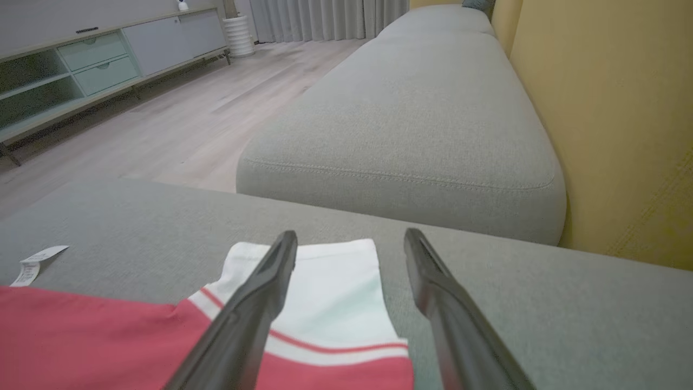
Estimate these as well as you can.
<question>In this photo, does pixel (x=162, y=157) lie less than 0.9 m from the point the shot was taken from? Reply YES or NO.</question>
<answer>NO</answer>
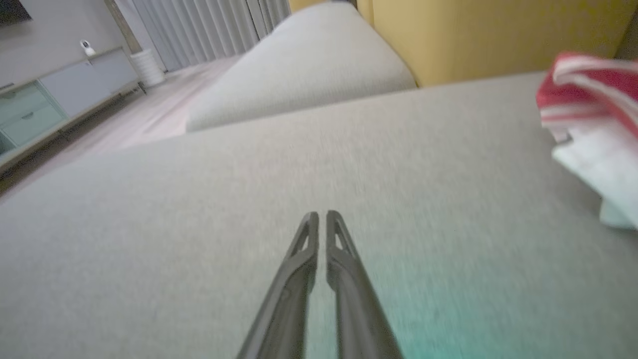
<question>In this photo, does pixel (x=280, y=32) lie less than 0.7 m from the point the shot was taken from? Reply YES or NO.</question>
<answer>NO</answer>
